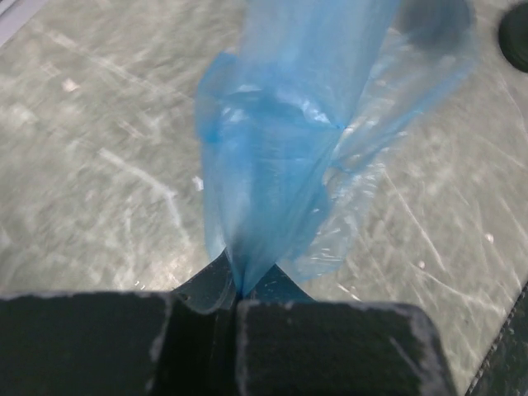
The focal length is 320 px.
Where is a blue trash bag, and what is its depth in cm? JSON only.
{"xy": [301, 113], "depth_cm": 40.8}
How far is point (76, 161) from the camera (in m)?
0.373
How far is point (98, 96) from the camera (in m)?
0.385
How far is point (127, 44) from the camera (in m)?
0.397
